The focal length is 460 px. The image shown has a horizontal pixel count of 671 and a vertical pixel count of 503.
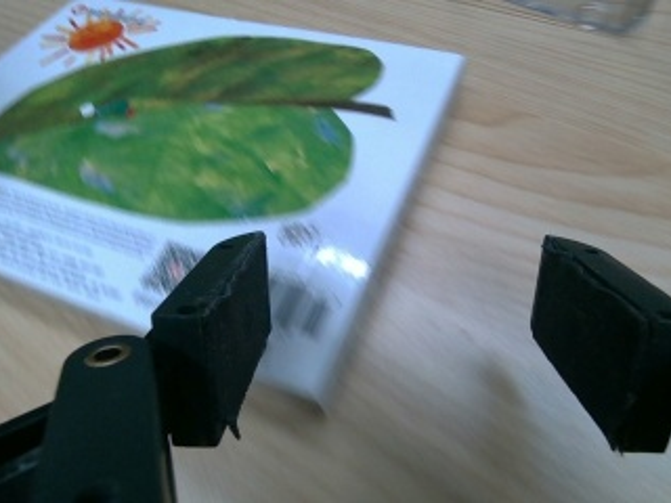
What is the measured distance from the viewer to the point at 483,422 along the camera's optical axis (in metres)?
0.110

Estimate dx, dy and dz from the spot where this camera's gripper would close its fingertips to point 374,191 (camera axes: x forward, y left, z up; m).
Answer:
(0.020, 0.005, 0.024)

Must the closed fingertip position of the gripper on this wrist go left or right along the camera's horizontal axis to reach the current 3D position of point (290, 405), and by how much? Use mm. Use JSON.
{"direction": "left", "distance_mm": 27}

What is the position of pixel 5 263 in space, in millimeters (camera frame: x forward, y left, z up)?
(135, 94, -3)

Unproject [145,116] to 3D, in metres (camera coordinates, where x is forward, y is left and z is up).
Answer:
(0.162, 0.066, 0.047)

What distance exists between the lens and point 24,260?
13.5cm

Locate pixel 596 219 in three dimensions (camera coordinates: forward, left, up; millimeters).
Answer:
(137, -81, 10)

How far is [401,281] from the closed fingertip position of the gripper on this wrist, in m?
0.021

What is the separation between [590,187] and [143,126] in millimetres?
151

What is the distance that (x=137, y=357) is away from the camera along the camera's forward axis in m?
0.065

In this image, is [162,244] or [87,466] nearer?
[87,466]

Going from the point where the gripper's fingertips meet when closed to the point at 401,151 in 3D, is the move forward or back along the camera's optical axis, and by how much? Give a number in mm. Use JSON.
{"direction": "forward", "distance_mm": 27}

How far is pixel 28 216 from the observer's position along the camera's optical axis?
5.67 inches

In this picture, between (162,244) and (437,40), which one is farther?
(437,40)

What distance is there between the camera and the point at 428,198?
0.147 meters

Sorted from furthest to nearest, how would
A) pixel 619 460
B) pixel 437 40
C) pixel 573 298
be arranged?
pixel 437 40, pixel 619 460, pixel 573 298

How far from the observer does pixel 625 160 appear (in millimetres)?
147

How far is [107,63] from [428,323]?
0.159 metres

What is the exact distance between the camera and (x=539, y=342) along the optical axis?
94mm

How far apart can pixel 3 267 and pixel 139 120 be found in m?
0.062

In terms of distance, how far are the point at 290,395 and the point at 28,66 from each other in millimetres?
173

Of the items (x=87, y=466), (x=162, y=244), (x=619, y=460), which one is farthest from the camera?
(x=162, y=244)

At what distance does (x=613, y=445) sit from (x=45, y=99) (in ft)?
0.671

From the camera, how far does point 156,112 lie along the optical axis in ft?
0.533

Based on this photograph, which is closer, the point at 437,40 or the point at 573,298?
the point at 573,298

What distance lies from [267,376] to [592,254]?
67mm

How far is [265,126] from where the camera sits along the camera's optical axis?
15.1 centimetres
